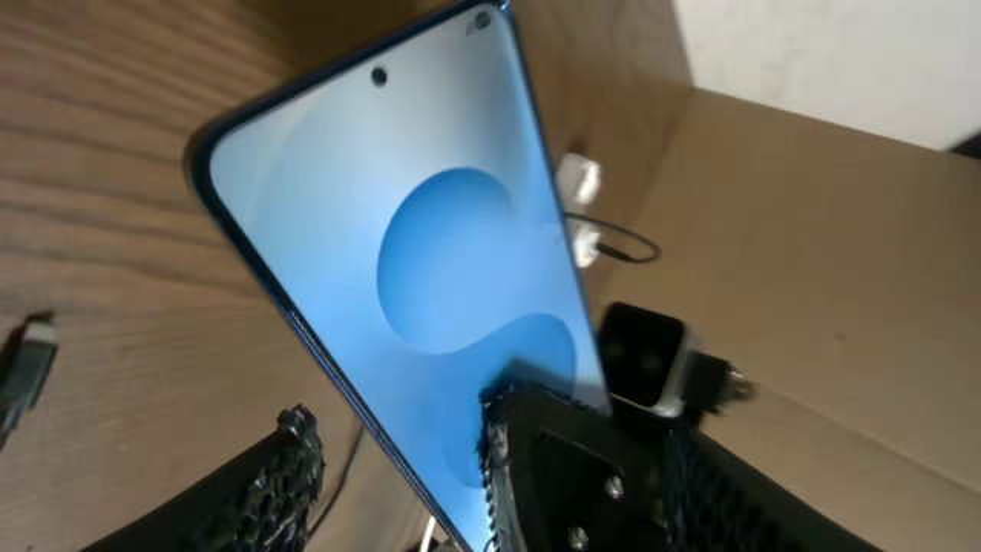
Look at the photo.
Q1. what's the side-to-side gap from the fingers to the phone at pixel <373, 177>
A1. Approximately 2.3 centimeters to the left.

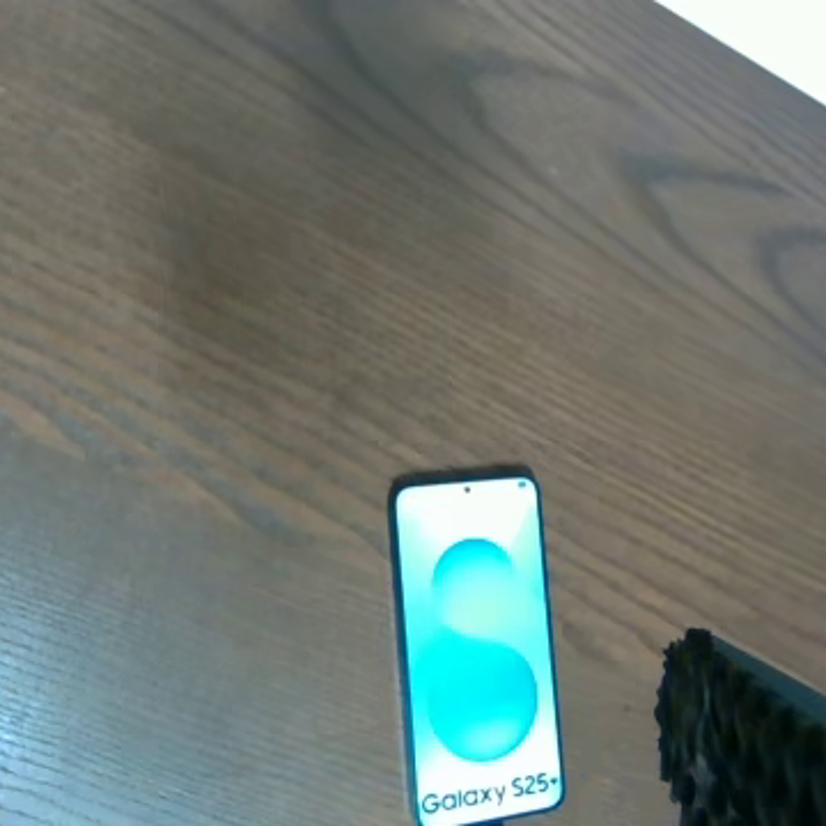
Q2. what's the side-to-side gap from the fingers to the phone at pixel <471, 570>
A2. Approximately 7.6 centimeters to the right.

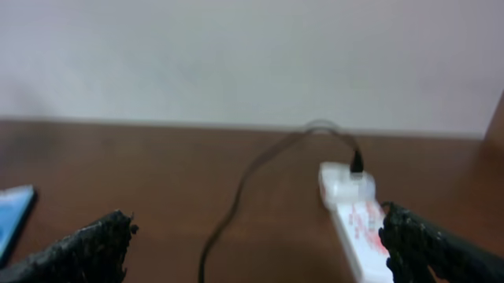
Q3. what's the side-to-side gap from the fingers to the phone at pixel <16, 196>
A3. Approximately 34.3 centimeters to the left.

